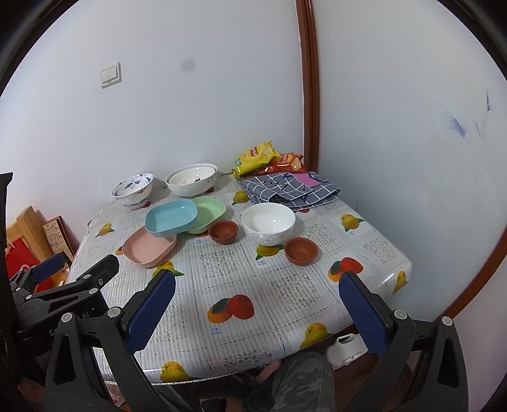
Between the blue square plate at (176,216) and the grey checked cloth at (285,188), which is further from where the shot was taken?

grey checked cloth

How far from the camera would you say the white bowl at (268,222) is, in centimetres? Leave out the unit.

48.4

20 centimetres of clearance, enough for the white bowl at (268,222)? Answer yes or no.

Yes.

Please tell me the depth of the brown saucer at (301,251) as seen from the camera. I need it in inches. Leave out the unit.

16.3

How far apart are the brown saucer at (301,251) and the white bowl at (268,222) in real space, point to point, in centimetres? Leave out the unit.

11.6

